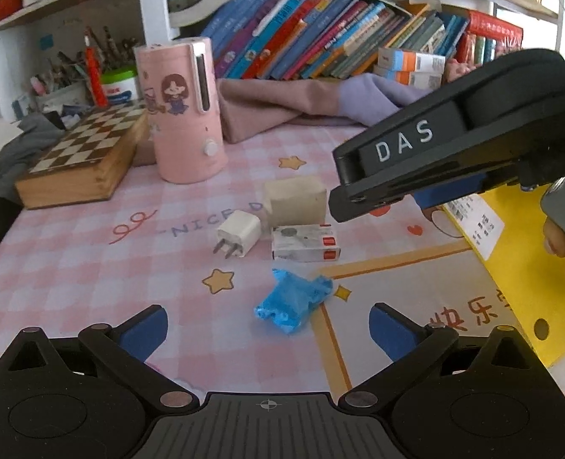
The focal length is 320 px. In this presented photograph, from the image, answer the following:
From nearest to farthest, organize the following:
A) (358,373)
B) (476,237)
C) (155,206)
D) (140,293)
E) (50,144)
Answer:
(358,373) → (140,293) → (476,237) → (155,206) → (50,144)

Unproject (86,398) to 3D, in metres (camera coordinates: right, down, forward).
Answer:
(-0.043, 0.037, 0.052)

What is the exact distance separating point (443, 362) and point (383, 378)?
2.3 centimetres

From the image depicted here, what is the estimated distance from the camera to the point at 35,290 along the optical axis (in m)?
0.23

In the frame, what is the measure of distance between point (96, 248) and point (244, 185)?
0.18 m

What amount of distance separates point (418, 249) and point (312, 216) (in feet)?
0.35

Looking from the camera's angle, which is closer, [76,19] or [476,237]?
[476,237]

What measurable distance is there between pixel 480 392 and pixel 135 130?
0.48 m

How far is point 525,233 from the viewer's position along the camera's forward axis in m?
0.20

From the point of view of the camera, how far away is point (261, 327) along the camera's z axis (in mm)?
219

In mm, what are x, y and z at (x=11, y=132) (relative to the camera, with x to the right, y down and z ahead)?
(-436, -160, 352)

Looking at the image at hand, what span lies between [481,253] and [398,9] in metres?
0.55

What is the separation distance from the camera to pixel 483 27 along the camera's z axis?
21.76 inches

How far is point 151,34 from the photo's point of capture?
1.344ft

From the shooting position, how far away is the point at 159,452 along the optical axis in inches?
1.68

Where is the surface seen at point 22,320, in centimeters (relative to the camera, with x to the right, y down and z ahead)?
(-23.7, 8.3, 20.7)

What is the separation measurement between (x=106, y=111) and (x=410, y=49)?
620 millimetres

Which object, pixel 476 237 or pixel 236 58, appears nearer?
pixel 476 237

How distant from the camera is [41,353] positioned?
0.212ft

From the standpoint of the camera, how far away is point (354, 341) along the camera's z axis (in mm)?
208

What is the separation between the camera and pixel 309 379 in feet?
0.61

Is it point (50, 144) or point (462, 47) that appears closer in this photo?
point (50, 144)

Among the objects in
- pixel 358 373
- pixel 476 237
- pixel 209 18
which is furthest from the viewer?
pixel 209 18
